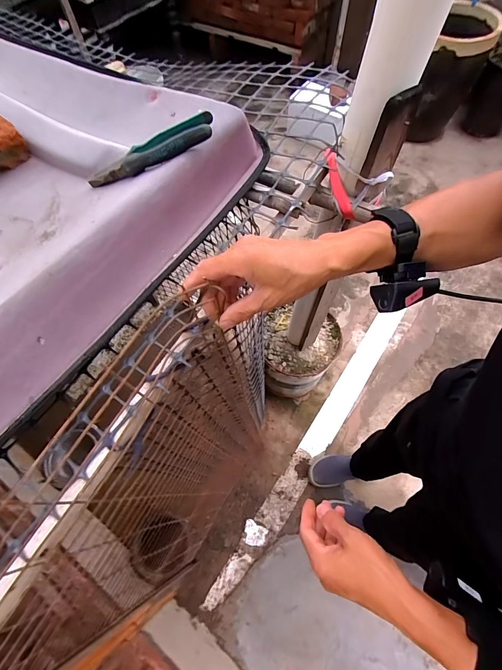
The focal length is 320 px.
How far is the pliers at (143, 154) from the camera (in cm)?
43.1
